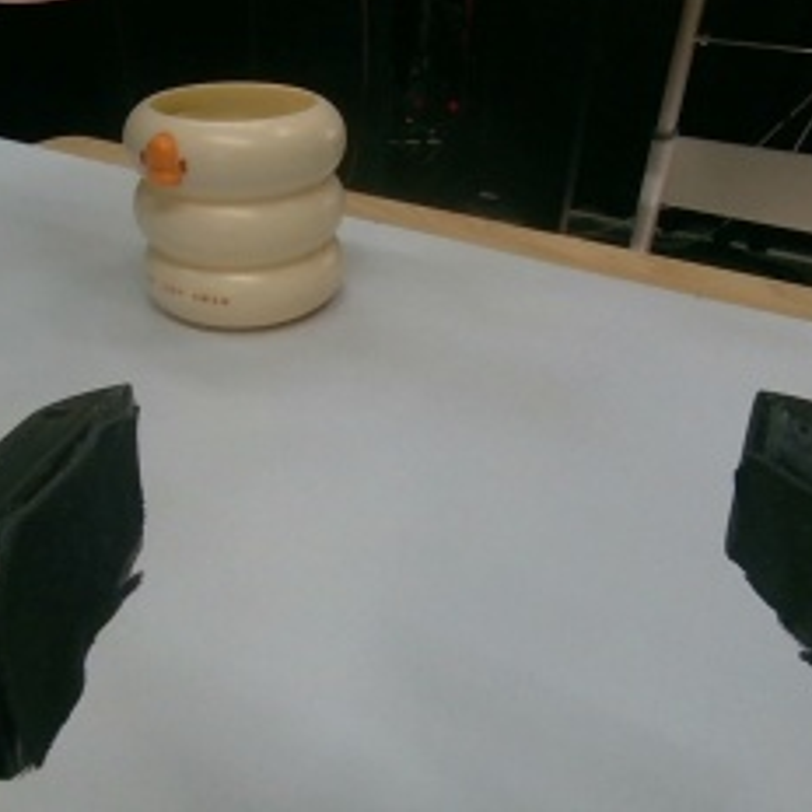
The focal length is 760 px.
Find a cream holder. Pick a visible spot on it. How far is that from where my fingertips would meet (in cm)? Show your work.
Where the fingertips would meet: at (419, 435), depth: about 11.2 cm
Cream holder: at (239, 141), depth: about 31.9 cm
Forward = object depth - fingertip depth = 31.9 - 11.2 = 20.7 cm
Right of the fingertips: about -5.9 cm
Down from the fingertips: about -11.1 cm
Distance = sqrt(forward^2 + right^2 + down^2) = sqrt(20.7^2 + (-5.9)^2 + (-11.1)^2) = 24.2 cm
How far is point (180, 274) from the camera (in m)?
0.358
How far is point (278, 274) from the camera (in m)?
0.358
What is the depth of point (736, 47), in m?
1.652
